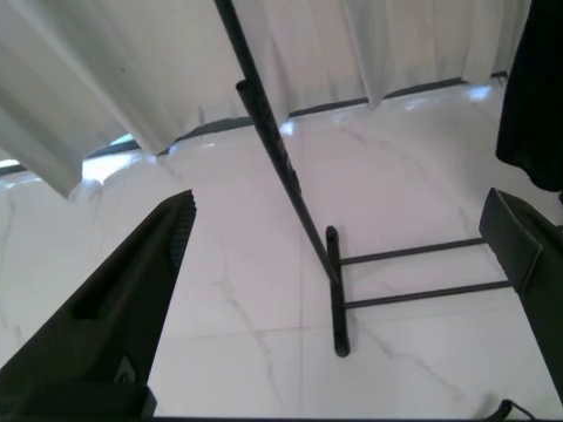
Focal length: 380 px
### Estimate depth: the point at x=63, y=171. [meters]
Around 1.744 meters

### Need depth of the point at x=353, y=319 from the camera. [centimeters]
Around 105.2 centimeters

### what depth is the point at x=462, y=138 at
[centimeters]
Around 129.8 centimeters

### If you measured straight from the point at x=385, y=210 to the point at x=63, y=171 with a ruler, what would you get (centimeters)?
Around 140.5 centimeters

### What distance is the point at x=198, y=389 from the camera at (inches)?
Around 41.9 inches

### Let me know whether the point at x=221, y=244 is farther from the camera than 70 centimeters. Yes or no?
Yes

